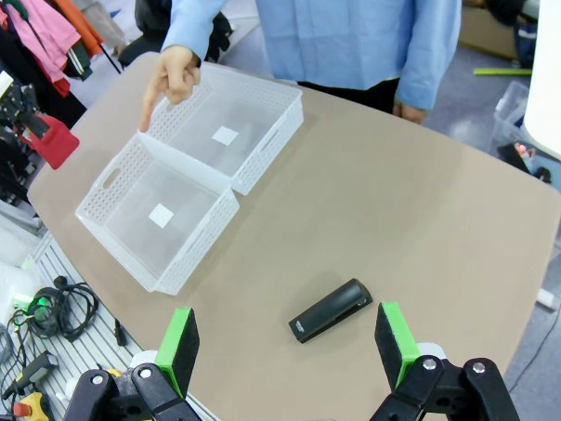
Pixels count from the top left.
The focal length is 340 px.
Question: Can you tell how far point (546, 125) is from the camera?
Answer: 0.509 m

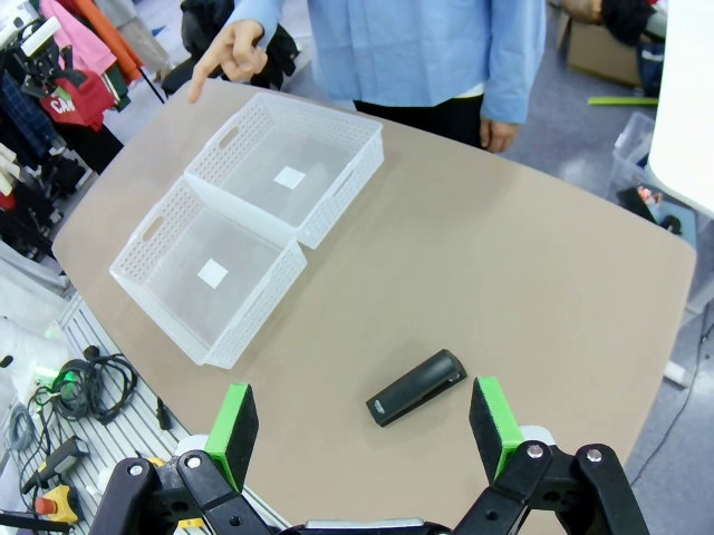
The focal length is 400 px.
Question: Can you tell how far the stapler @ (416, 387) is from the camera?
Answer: 0.424 m

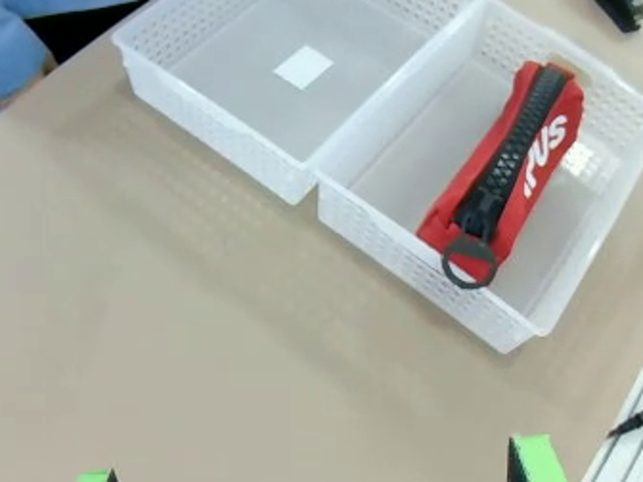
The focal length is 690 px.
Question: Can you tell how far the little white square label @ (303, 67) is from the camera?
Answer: 0.666 m

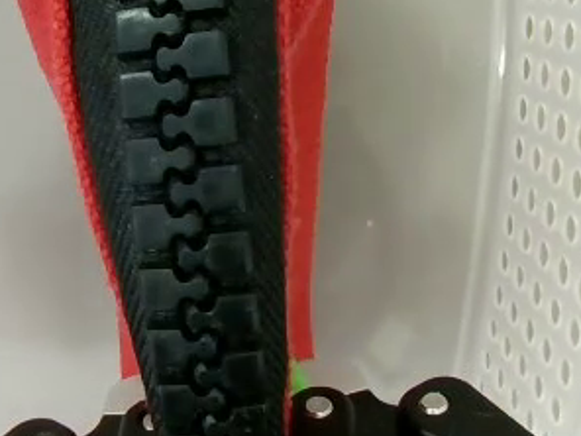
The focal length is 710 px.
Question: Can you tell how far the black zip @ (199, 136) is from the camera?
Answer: 0.071 m

